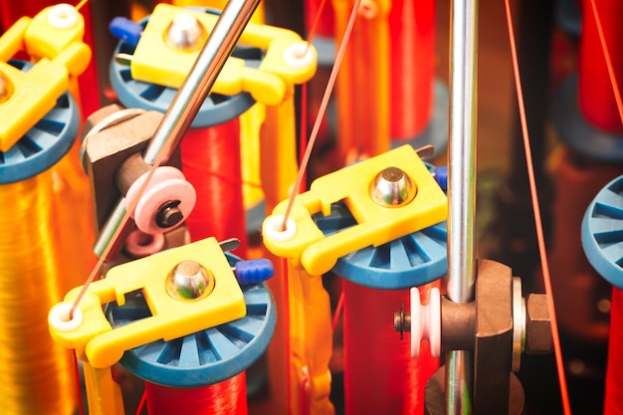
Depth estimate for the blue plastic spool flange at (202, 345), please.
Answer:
88.5 cm.
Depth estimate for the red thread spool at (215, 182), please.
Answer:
100.7 cm.
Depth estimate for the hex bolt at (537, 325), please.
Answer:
83.8 cm.
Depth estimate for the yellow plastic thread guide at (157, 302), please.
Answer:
88.1 cm.
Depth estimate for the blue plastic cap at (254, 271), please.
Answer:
90.2 cm.
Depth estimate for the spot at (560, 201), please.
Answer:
121.1 cm.
